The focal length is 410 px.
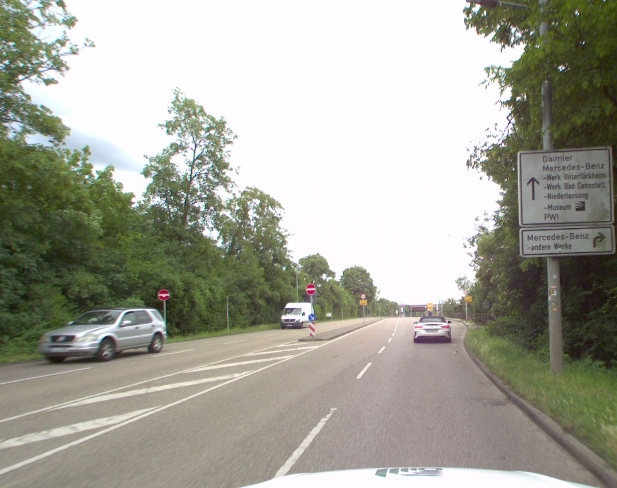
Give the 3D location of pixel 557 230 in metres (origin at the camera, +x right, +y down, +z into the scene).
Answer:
(5.15, -0.35, 7.83)

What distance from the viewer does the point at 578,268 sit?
33.5 ft

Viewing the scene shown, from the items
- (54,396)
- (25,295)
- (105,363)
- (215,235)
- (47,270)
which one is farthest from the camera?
(215,235)

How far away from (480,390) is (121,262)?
21.1 m

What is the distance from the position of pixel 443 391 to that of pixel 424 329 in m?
11.5

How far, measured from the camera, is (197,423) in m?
5.94

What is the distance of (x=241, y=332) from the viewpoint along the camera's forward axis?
28029mm

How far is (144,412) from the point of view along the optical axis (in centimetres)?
675

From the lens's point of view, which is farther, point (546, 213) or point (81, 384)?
point (81, 384)

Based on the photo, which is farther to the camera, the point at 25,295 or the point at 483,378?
the point at 25,295

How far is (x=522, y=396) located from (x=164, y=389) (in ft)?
22.3

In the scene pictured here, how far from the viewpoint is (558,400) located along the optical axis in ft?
15.8

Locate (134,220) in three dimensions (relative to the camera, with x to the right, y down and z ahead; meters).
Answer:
(-10.83, -1.26, 31.09)

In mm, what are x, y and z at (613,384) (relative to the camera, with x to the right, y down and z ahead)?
(5286, 2358, 5986)

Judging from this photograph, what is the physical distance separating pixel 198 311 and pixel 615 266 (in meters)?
26.2

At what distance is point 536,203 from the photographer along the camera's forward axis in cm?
806

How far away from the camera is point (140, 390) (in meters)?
8.58

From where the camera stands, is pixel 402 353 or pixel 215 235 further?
pixel 215 235

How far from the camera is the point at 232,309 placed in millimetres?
35175

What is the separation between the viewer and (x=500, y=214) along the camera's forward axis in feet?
41.9

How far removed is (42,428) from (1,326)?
13.3 metres

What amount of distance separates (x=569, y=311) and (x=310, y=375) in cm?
854

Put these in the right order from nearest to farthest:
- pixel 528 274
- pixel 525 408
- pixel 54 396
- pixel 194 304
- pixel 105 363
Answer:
pixel 525 408
pixel 54 396
pixel 528 274
pixel 105 363
pixel 194 304
